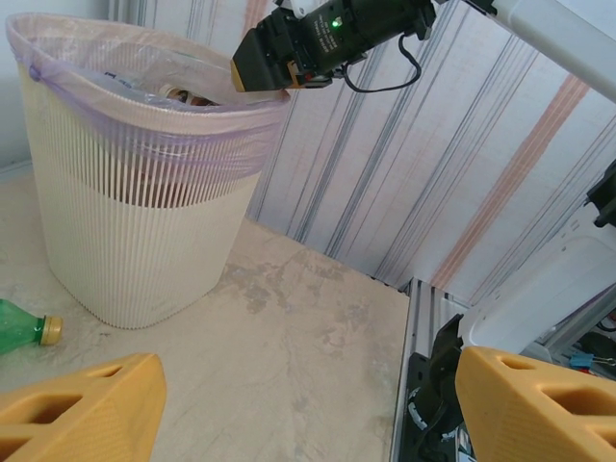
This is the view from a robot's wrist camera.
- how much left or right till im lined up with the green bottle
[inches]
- 11.7 in left or so.
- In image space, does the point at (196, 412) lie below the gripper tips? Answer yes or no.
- Yes.
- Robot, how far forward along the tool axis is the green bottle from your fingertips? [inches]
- 9.1 in forward.
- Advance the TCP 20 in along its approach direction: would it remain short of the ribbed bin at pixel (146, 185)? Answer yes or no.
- No
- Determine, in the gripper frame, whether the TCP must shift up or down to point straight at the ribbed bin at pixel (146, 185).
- It's down.
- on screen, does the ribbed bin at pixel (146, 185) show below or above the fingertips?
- The ribbed bin at pixel (146, 185) appears above the fingertips in the shot.
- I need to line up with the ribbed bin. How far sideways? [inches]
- Maybe 5.8 in left.
